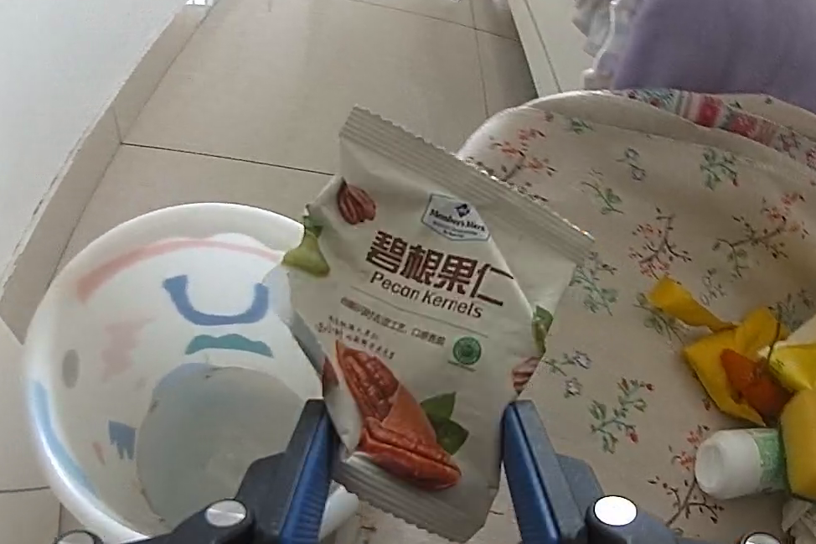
- If someone named the wrong side of the white bottle located at (739,461) for the pecan kernel packet located at (427,276) from the camera's view, which side would a correction say: right or left?
- Left
- In the picture, is moving to the white bottle located at (739,461) from the centre a move towards or away from the left edge?
- Away from
- Treating the picture as a map oriented with south at the top, which is further south: the pecan kernel packet located at (427,276) or the white bottle located at (739,461)?
- The pecan kernel packet
- If they were matching objects, which would take up more pixels in this wrist-camera shot, the pecan kernel packet located at (427,276) or the white bottle located at (739,461)?
- The pecan kernel packet
